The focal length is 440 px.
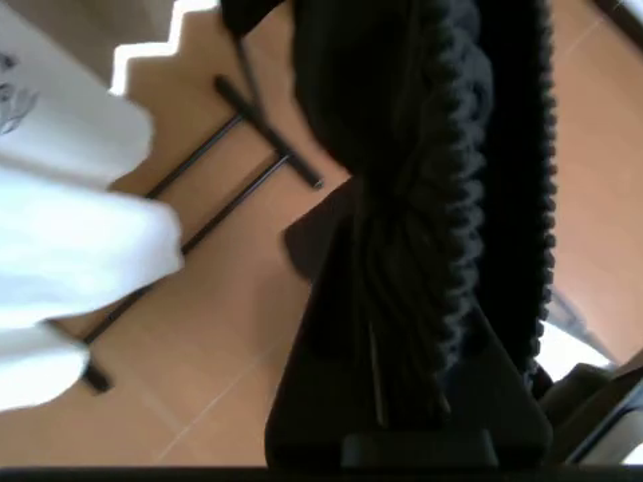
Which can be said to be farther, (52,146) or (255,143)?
(255,143)

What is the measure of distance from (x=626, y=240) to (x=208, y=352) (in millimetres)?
1169

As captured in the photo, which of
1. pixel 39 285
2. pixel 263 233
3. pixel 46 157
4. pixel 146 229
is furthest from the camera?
pixel 263 233

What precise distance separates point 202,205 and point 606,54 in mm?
1227

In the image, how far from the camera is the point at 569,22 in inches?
48.61

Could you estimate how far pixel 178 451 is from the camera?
1083 millimetres

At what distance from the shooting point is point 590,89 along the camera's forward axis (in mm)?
1216

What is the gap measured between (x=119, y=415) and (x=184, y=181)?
59.9 centimetres

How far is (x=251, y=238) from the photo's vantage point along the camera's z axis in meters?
1.142

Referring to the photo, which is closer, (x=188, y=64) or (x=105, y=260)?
(x=105, y=260)

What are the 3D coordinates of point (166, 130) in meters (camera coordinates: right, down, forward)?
(-0.402, -0.289, 1.164)

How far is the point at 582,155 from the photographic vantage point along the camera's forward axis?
1194mm

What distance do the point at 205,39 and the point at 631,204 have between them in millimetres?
1266

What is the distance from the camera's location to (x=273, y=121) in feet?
3.865

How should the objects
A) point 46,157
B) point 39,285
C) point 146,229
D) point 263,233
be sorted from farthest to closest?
point 263,233, point 146,229, point 46,157, point 39,285

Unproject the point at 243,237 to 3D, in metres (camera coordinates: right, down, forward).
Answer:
(-0.200, -0.010, 1.142)

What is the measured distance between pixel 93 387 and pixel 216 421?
0.311 meters

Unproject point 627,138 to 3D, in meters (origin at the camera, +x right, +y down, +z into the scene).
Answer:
(0.880, -0.296, 1.202)

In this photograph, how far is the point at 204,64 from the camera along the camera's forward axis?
1.187 meters

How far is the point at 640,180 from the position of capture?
1191 mm

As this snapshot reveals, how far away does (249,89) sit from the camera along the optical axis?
118.0 centimetres

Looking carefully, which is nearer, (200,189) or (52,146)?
(52,146)

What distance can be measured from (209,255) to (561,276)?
3.100ft
